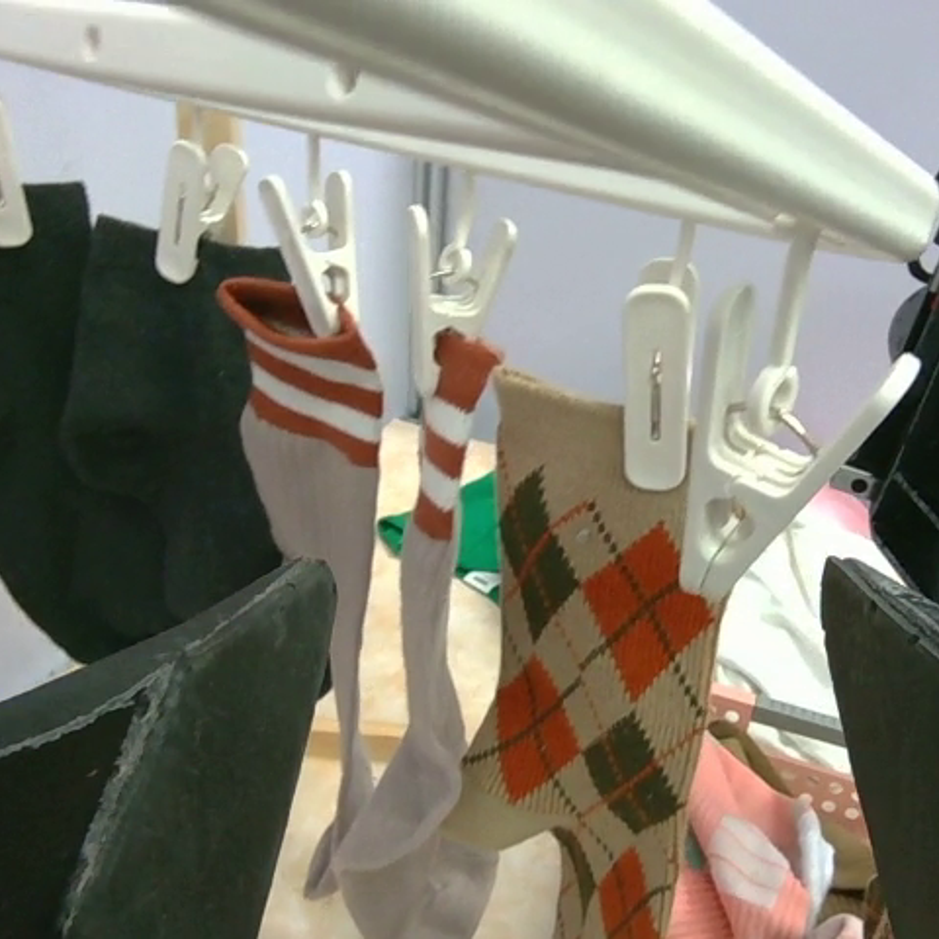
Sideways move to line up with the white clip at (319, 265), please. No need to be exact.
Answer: 81 millimetres to the left
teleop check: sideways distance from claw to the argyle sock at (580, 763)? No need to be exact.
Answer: 2 millimetres to the right
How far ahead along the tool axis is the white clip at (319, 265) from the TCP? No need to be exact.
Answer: 143 millimetres
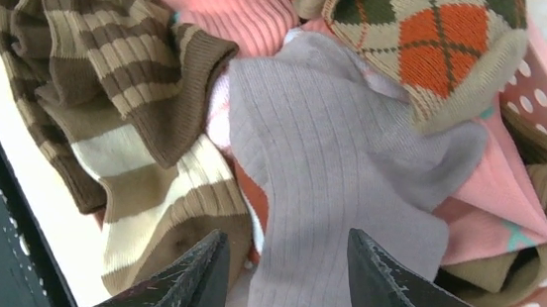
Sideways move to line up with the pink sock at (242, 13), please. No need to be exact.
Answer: 25 millimetres to the left
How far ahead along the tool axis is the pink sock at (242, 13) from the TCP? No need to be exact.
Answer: 126 millimetres
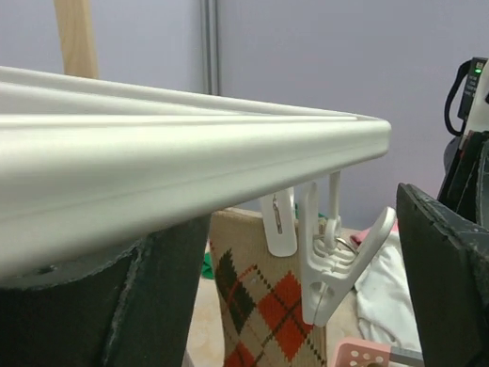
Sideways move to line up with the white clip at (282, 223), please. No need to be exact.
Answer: 8 millimetres to the left
